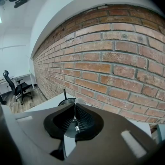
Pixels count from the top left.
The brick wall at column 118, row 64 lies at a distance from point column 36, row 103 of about 180.4 centimeters.
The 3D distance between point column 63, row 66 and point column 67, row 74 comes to 8.0 centimeters.
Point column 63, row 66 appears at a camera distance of 39.8 centimeters.
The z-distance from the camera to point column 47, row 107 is 26.9 centimeters.
